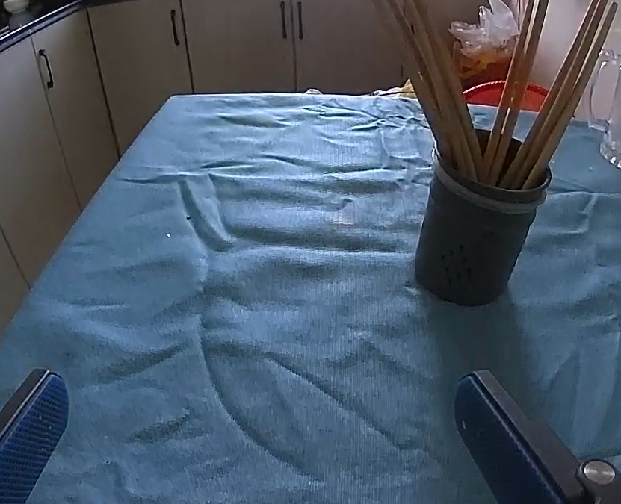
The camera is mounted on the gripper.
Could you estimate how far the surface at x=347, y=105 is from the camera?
22.5 inches.
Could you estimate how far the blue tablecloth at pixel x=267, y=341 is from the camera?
11.4 inches.
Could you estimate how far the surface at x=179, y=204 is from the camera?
15.8 inches.
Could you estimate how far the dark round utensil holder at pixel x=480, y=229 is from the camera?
10.7 inches.
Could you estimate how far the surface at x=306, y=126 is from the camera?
20.6 inches.
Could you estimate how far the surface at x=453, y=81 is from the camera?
10.0 inches.
